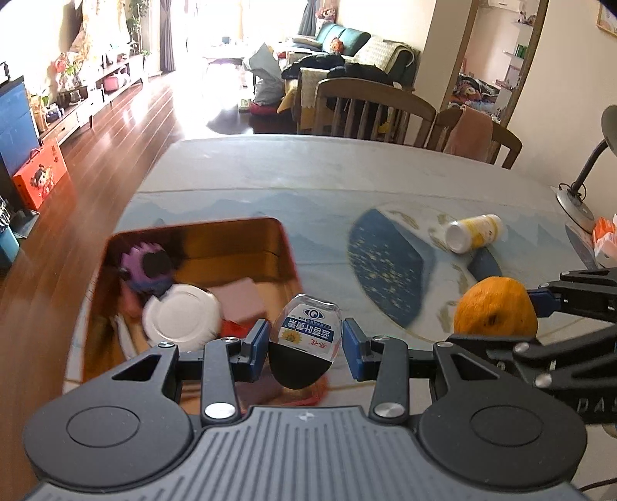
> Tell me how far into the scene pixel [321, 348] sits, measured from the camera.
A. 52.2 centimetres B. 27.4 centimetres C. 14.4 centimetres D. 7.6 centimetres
C
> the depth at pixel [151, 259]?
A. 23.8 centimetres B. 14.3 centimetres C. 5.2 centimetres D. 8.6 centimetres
A
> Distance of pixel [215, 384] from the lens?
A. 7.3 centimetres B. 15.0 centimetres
A
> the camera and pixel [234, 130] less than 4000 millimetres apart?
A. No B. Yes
B
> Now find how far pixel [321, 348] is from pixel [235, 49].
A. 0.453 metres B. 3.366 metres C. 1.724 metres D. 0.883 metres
B
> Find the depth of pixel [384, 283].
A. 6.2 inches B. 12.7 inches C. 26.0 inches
B
